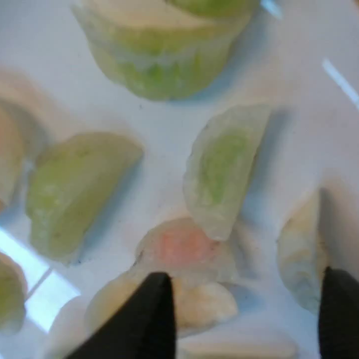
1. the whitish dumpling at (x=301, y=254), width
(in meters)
0.019
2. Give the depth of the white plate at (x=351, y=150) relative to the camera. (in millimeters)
173
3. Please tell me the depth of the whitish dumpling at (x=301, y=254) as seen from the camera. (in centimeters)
18.0
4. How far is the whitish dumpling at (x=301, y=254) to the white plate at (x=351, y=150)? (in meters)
0.045
